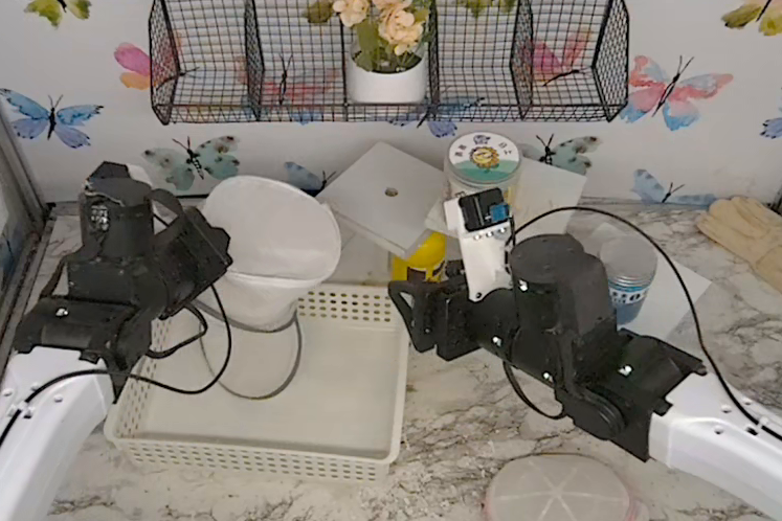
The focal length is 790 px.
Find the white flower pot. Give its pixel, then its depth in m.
(406, 85), 0.929 m
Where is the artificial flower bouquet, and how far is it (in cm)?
(383, 7), 82.5 cm
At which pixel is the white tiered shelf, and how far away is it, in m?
(348, 198), 1.055 m
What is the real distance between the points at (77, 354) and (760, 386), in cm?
86.8
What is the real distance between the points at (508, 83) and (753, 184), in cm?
48.7
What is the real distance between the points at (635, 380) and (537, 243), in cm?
12.7
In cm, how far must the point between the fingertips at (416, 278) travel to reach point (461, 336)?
10.3
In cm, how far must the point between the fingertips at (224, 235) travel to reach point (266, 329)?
11.2
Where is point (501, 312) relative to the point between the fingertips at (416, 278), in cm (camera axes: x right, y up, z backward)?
6.6, -2.9, 11.3
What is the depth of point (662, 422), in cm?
54.5
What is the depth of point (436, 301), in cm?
69.1
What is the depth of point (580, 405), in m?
0.578
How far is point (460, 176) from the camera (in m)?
0.837
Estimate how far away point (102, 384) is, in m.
0.554
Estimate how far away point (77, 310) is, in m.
0.582
